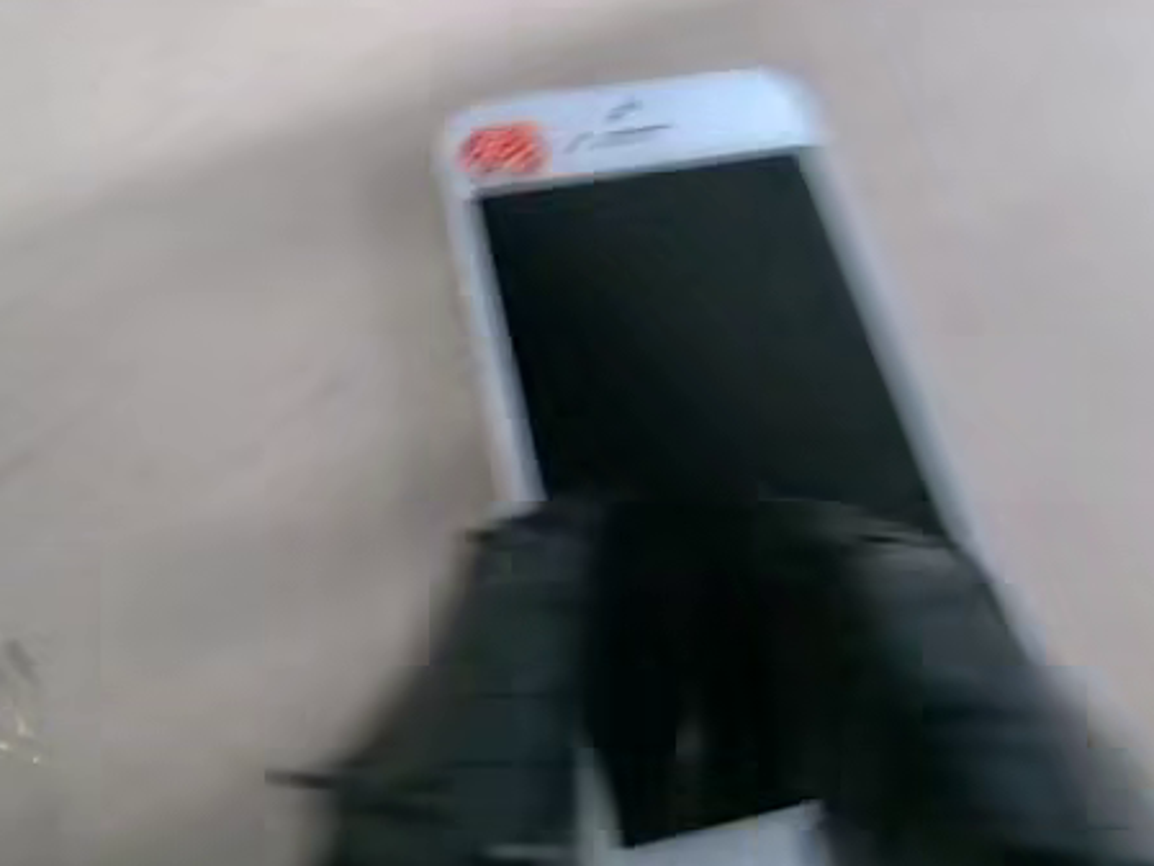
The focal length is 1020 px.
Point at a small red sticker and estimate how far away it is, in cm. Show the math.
Location: (499, 150)
Edge pixels: (460, 151), (545, 146)
Span in the image = √((545 - 460)² + (151 - 146)²) = 85 px
Actual span ≈ 1.2 cm
Depth = focal length · actual span / span in the image = 1020 · 1.2 / 85 = 14.4 cm
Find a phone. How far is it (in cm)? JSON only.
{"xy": [636, 201], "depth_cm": 13.7}
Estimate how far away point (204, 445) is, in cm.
12.5
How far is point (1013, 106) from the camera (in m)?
0.151
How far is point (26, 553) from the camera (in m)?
0.119
